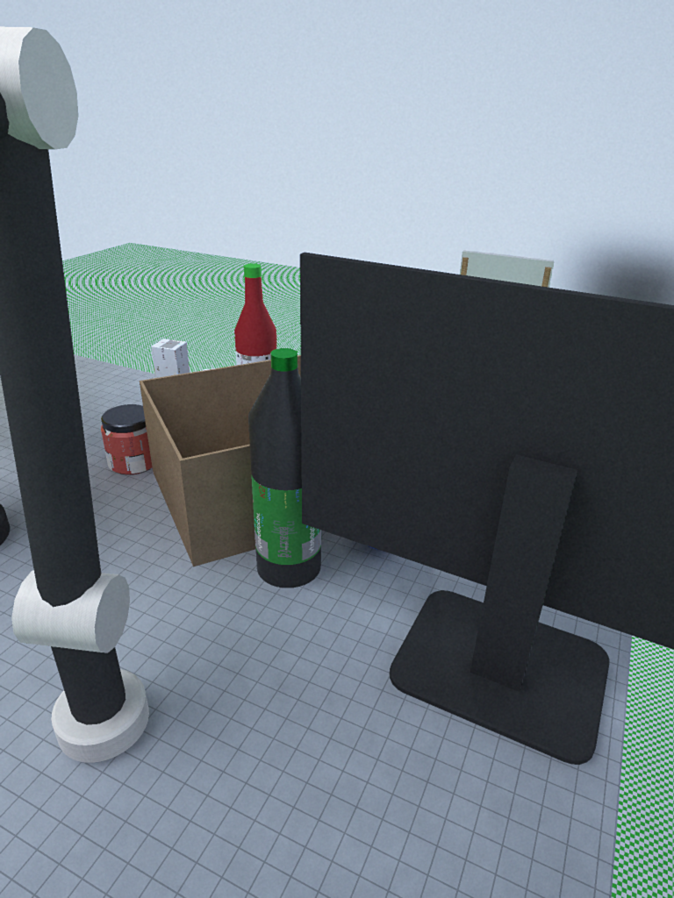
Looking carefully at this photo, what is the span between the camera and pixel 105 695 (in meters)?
0.582

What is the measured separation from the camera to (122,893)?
501 millimetres

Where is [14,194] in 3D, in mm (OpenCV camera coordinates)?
(-209, -165, 400)

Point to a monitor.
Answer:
[443,451]

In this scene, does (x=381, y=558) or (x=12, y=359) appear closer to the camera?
(x=12, y=359)

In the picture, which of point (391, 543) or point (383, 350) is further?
point (391, 543)

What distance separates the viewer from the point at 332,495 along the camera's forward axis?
70.0 cm

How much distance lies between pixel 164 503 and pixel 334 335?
0.492 m

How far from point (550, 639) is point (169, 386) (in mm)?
660

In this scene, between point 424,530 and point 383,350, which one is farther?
point 424,530

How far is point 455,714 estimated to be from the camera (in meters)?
0.647

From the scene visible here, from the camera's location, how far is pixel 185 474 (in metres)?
0.767

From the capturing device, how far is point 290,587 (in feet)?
2.653

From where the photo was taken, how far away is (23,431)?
0.459 metres

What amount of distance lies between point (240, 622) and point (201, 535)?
0.435 ft

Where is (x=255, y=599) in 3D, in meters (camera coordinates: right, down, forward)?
(-0.104, 0.193, 0.790)

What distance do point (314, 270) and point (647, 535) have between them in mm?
386

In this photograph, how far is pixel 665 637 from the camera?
58.4 centimetres

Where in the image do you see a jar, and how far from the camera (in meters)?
(126, 439), 0.994 meters
